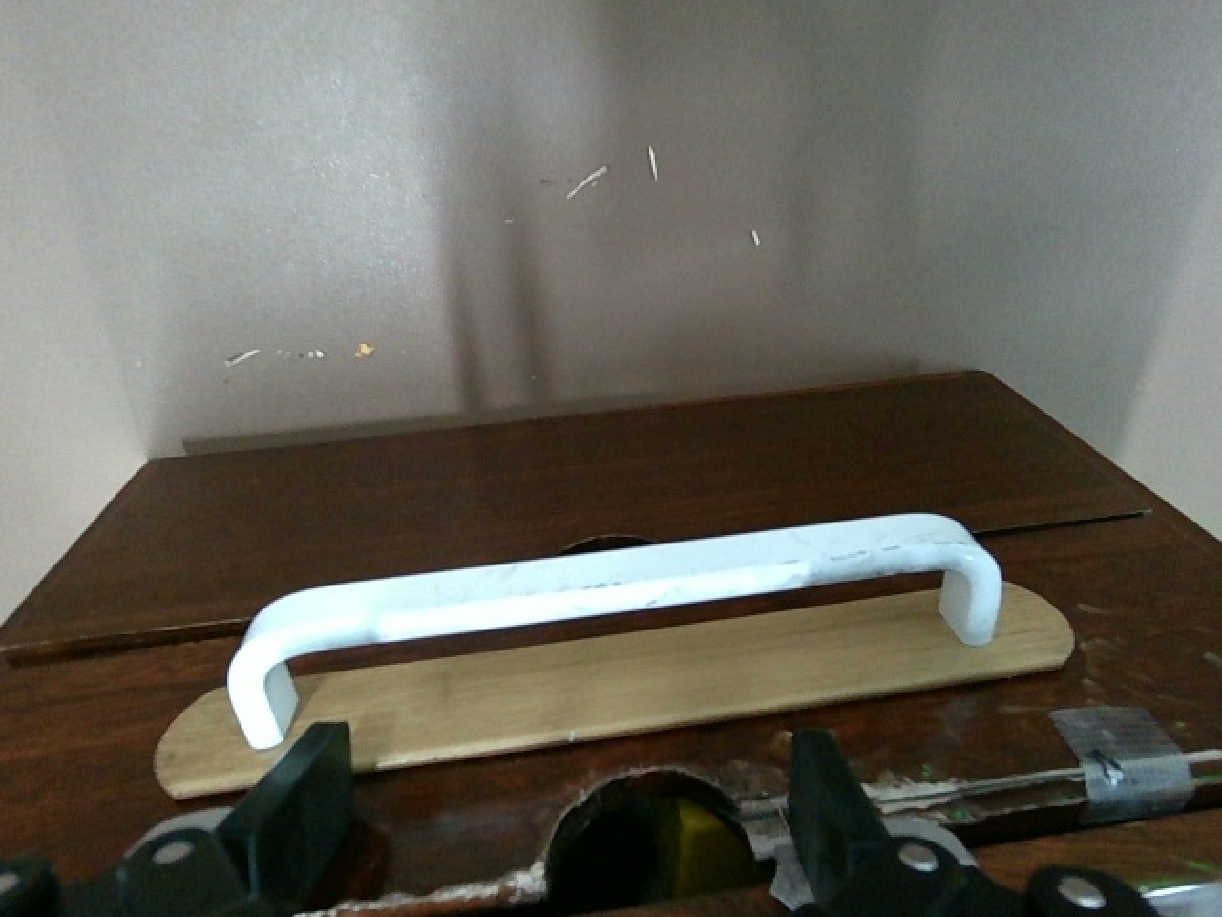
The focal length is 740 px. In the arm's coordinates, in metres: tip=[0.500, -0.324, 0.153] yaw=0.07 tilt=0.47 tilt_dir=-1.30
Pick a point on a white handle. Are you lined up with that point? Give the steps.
White handle: at (548, 591)
Spot straight below the gripper: (570, 746)
Error right in the picture ~ -0.002 m
Error up in the picture ~ 0.037 m
Picture right, in the arm's axes = (cos(yaw), sin(yaw)) = (cos(0.07), sin(0.07)) = (0.998, 0.070)
Picture up, in the arm's axes = (-sin(yaw), cos(yaw)) = (-0.070, 0.998)
Move = error right * picture right + error up * picture up = -0.002 * (0.998, 0.070) + 0.037 * (-0.070, 0.998) = (-0.005, 0.037) m
Goal = tip + move = (0.500, -0.324) + (-0.005, 0.037) = (0.495, -0.287) m
Length of the move = sqrt((-0.005)**2 + 0.037**2) = 0.037 m
Lined up (within 0.02 m)? 0.037 >= 0.02, so no
